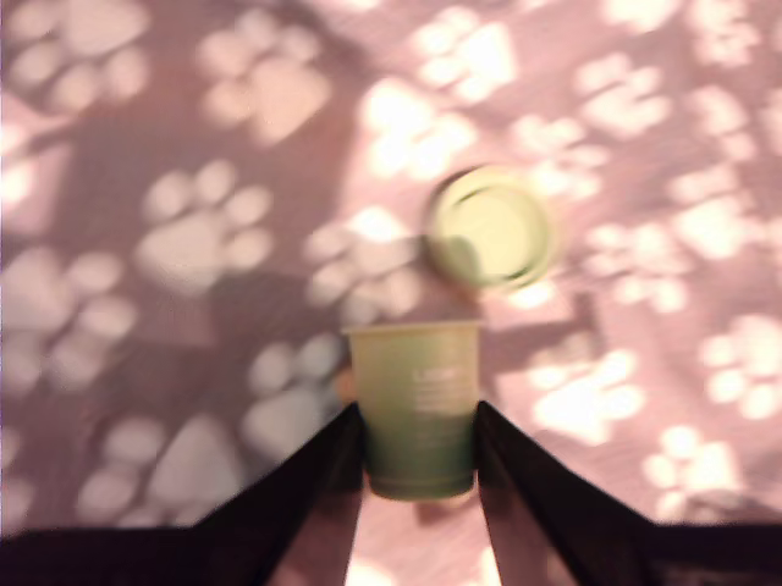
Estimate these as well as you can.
the capsule overall length	4cm
farther target (the paw-print table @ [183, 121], the capsule)	the paw-print table
